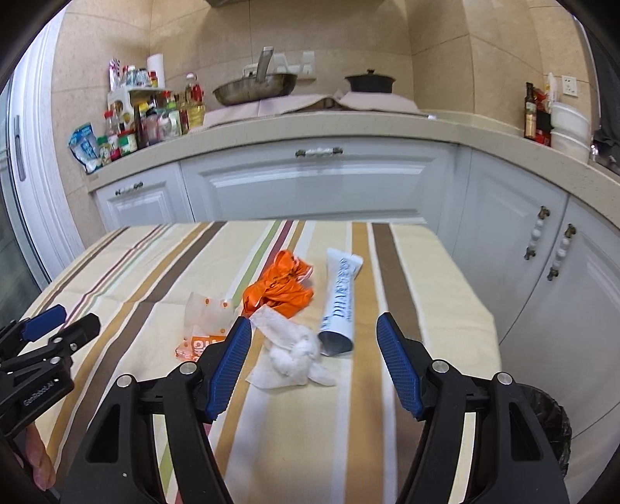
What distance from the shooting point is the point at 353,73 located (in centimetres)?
84.4

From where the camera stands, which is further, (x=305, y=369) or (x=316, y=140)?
(x=316, y=140)

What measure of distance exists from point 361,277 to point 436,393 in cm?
20.0

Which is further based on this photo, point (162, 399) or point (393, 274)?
point (393, 274)

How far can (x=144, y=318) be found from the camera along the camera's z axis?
0.217m

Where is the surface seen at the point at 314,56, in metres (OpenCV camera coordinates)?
(0.003, -0.865, 0.731)

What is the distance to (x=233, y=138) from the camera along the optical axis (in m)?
0.512

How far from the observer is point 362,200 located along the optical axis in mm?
640

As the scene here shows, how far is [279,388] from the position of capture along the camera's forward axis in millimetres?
157

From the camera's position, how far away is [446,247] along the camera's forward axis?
706mm

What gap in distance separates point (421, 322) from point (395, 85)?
1.171m

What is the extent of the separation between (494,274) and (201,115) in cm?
112.0

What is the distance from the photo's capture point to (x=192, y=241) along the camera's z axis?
36.5 cm

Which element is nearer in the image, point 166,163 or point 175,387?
point 175,387

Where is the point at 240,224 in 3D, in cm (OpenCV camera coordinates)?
(-12.8, -6.5, 40.2)

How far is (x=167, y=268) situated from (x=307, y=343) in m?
0.257

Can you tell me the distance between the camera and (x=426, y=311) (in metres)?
0.208

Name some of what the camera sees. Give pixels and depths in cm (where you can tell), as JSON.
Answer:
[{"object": "liner", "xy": [550, 426]}, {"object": "crumpled orange bag", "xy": [280, 289], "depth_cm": 20.4}, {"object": "wadded white tissue", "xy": [294, 357], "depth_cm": 15.4}, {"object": "white tube", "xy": [341, 301], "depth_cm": 19.2}]
